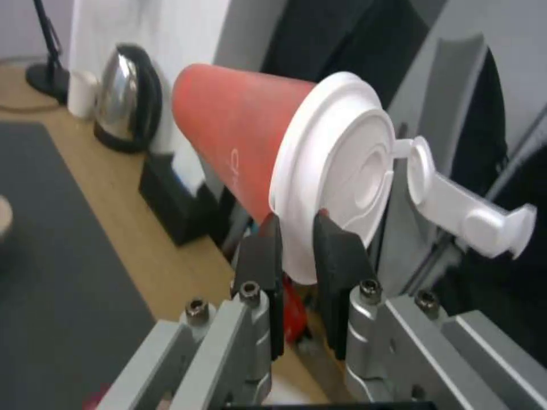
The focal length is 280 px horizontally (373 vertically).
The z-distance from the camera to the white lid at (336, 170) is 0.136 m.
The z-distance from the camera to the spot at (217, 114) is 0.181 m.
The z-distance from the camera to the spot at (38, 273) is 0.514 m.
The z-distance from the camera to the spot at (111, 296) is 0.557 m.
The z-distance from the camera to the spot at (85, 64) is 1.178 m.
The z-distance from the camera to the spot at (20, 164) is 0.642 m.
